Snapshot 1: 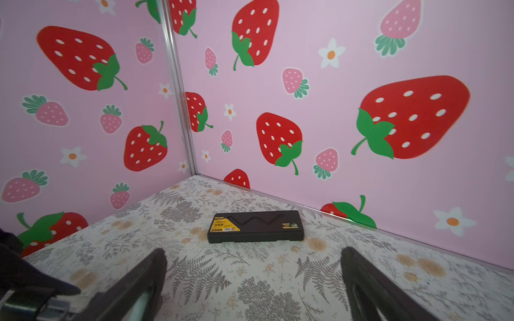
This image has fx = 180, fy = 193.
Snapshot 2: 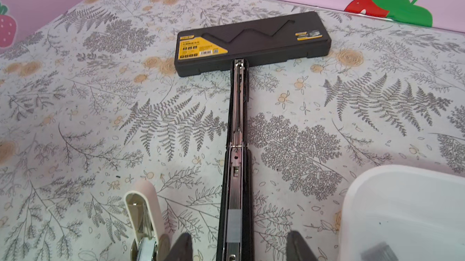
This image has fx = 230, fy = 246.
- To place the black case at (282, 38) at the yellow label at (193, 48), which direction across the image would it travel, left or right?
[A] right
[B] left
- B
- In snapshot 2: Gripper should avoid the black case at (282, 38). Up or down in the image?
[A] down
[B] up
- A
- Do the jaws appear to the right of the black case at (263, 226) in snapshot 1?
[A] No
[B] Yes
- A
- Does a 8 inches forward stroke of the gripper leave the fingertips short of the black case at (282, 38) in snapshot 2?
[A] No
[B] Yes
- B
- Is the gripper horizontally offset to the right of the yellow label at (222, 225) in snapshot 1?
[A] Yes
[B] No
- A
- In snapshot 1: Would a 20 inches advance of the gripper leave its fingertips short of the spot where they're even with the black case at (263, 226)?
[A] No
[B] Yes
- A
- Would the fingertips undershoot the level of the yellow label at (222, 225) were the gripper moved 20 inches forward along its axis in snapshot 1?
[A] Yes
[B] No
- B
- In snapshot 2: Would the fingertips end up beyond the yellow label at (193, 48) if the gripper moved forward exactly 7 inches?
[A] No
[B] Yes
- A
